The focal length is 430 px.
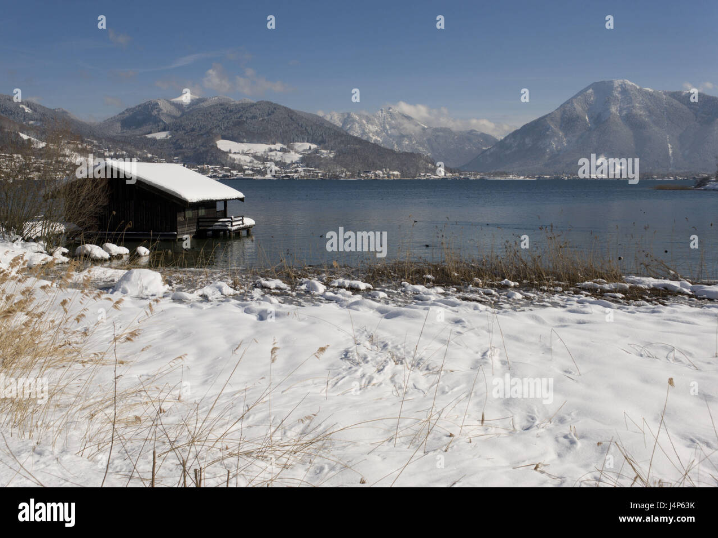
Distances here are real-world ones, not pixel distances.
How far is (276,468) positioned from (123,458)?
101 cm

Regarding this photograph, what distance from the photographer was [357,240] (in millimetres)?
26813

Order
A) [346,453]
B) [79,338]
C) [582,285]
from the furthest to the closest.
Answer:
[582,285] > [79,338] > [346,453]

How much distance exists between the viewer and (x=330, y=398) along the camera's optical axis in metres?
4.63

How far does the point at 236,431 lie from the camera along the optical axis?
3412 mm

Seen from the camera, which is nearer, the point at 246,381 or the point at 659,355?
the point at 246,381

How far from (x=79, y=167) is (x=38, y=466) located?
22.4 meters

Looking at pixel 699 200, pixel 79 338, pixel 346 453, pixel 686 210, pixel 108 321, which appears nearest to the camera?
pixel 346 453

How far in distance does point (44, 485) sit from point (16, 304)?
3136 mm

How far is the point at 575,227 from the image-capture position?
110 ft

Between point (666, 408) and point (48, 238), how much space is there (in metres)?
22.7

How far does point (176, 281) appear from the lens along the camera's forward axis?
514 inches

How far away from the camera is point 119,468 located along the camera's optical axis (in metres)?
2.72

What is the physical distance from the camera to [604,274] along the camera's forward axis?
13968mm

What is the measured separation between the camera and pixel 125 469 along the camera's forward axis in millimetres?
2726

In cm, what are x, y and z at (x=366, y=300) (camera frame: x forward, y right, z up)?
(1028, 19, -75)

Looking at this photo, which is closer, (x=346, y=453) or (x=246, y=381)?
(x=346, y=453)

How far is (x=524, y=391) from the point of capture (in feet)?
16.3

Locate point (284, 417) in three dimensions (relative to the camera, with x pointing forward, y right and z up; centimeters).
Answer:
(388, -67, -134)

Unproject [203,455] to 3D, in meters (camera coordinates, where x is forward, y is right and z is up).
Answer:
(2.99, -1.07, -1.29)

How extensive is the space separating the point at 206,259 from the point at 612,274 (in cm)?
1731
